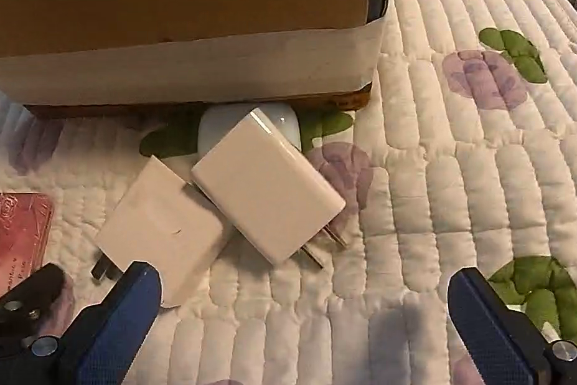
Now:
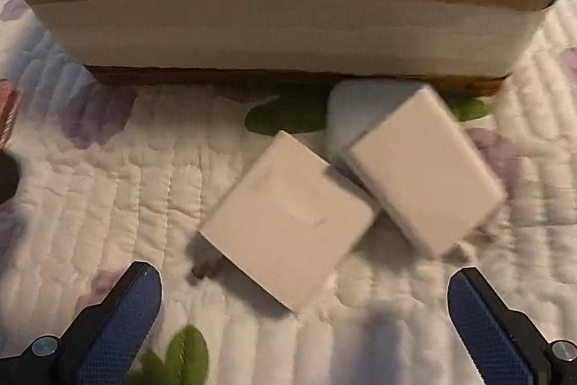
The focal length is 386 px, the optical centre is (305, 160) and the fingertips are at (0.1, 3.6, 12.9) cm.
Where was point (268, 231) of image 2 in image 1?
[141, 240]
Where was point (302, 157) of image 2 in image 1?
[165, 177]
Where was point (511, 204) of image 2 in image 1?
[361, 214]
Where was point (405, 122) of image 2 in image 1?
[236, 143]
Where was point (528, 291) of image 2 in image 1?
[374, 298]
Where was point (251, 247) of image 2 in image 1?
[129, 252]
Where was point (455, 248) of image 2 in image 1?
[306, 256]
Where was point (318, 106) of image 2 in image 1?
[198, 131]
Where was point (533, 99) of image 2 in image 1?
[398, 109]
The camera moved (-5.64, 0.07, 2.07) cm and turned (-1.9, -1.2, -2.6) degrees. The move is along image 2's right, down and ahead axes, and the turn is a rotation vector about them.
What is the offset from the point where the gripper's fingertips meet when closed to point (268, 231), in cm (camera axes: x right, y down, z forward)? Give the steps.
Match in image 1: (141, 240)
Lens distortion: too large to triangulate
Depth ≈ 13.7 cm
Right of the camera = (x - centre x) * depth / focal length = (268 - 305) * 13.7 / 386 = -1.3 cm
Down from the camera = (y - centre y) * depth / focal length = (231 - 160) * 13.7 / 386 = 2.5 cm
From the fingertips = (right, down, depth) - fingertips = (-1.3, 2.5, 13.7) - (0.1, 3.6, 12.9) = (-1.4, -1.1, 0.8) cm
Between the fingers? maybe
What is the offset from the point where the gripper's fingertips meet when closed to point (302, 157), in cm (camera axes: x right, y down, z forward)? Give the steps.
Match in image 1: (165, 177)
Lens distortion: small
With the camera's turn undone = (165, 177) rotated by (1.9, 1.2, 2.6) degrees = (174, 158)
Shift in x = 174 - 302 = -128 px
Pixels from centre = 174 - 305 = -131 px
Depth = (focal length * move right - pixels from centre * move ahead) / shift = (386 * (-5.64) - (-131) * 2.07) / (-128) = (-2177.04 - (-271.17)) / (-128) = -1905.87 / (-128) = 14.9 cm
Right of the camera = (x - centre x) * depth / focal length = (302 - 305) * 14.9 / 386 = -0.1 cm
Down from the camera = (y - centre y) * depth / focal length = (157 - 160) * 14.9 / 386 = -0.1 cm
From the fingertips = (right, down, depth) - fingertips = (-0.1, -0.1, 14.9) - (0.1, 3.6, 12.9) = (-0.2, -3.7, 2.0) cm
Between the fingers? no
